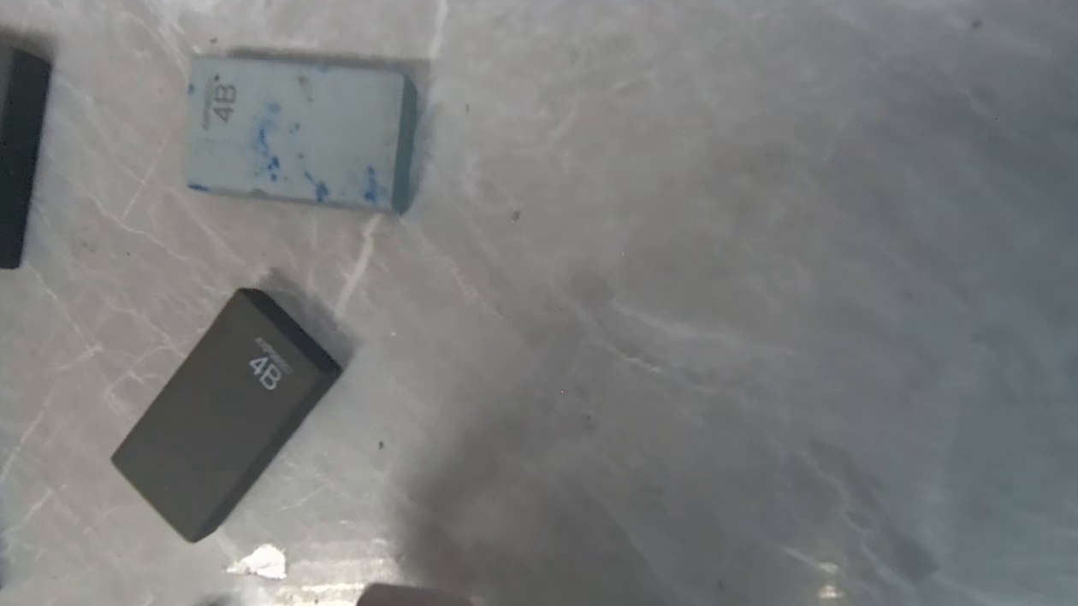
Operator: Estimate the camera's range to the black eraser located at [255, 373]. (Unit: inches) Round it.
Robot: About 5 in from the camera.
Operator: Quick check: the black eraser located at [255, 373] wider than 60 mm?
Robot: No.
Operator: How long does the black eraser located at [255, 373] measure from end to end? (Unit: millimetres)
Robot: Probably 47 mm.
